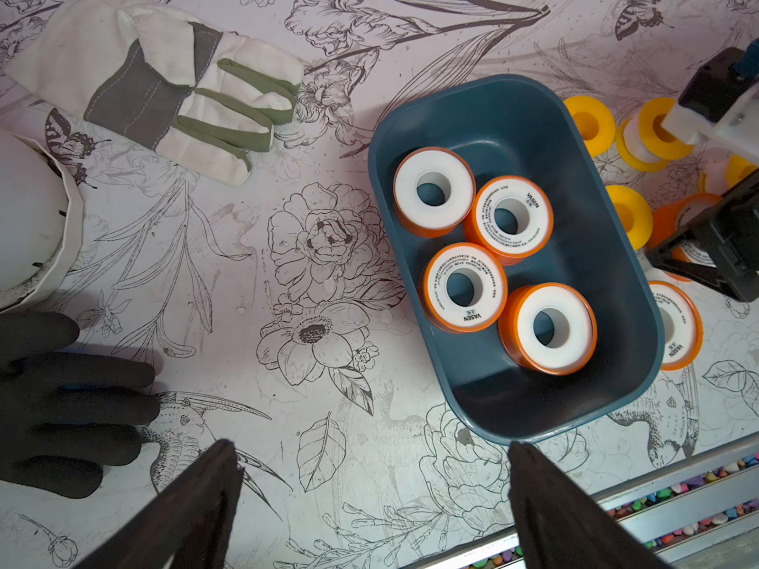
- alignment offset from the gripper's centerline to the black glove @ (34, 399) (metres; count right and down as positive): (-0.257, 0.096)
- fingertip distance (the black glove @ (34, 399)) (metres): 0.297
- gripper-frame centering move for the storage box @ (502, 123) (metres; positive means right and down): (0.116, -0.076)
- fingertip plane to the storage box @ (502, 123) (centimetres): 25.9
